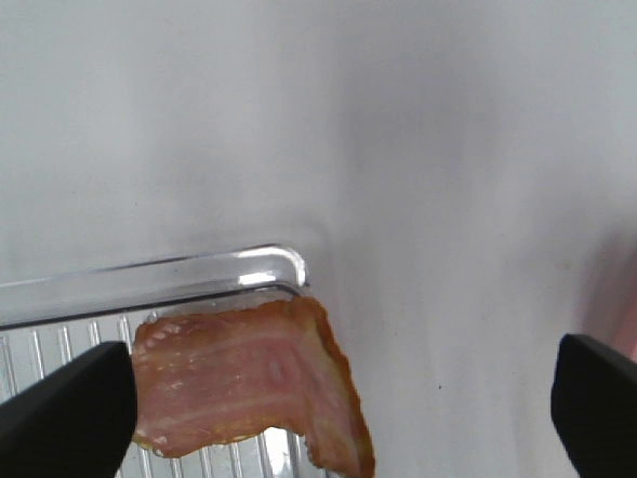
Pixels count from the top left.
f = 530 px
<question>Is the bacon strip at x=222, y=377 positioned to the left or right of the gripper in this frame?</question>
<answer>left</answer>
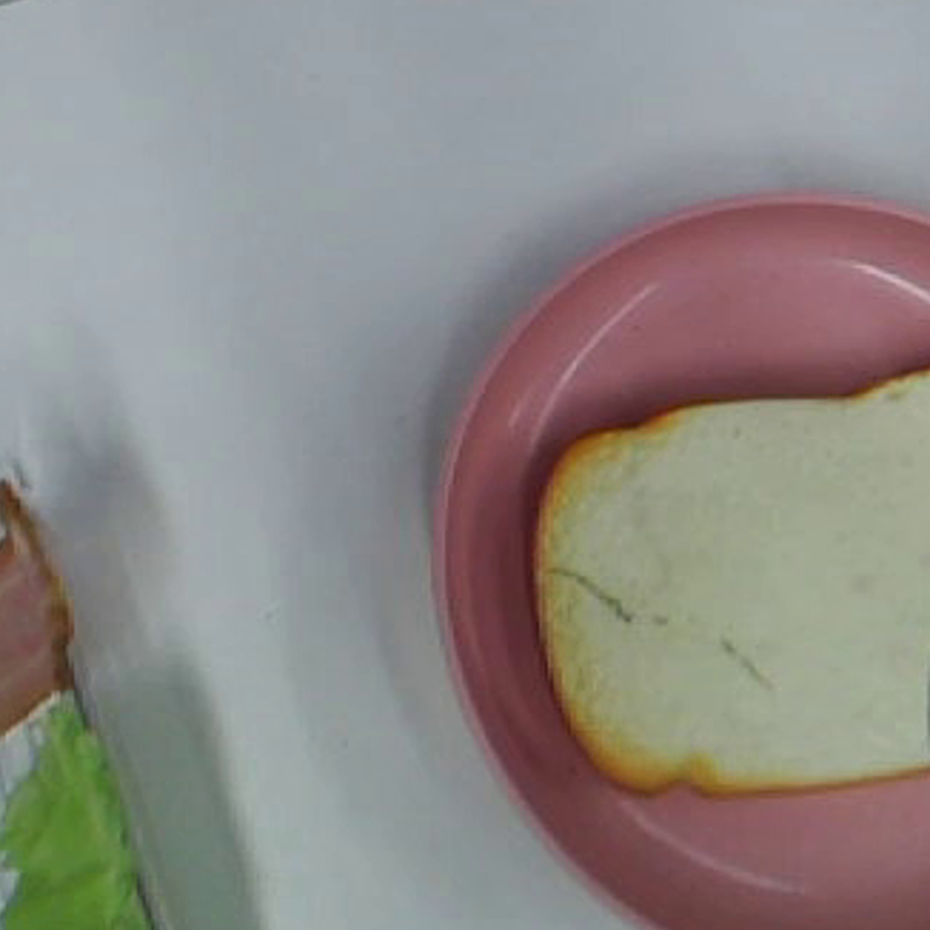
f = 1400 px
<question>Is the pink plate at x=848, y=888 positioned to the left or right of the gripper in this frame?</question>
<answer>right</answer>
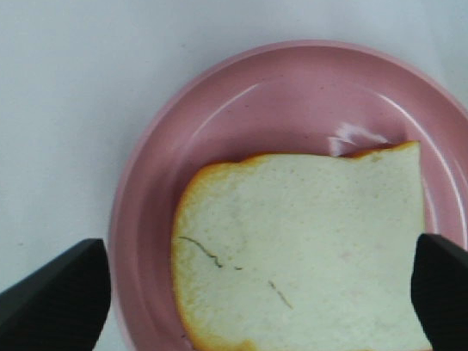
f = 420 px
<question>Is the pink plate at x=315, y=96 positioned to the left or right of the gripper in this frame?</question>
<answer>right</answer>
